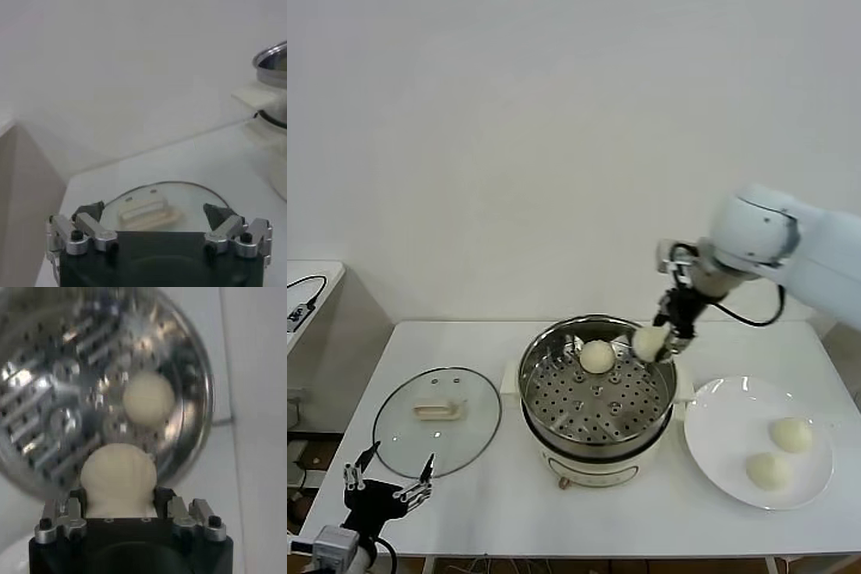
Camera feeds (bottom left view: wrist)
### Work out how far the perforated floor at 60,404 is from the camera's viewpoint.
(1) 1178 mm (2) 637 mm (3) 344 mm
(3)

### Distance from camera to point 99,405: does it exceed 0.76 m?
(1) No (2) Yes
(1)

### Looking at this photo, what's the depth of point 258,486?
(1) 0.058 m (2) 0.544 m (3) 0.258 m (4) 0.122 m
(2)

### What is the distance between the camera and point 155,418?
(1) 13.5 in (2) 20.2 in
(1)

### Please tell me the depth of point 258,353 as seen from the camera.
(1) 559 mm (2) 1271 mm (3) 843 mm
(1)

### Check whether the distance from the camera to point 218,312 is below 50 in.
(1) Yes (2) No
(1)

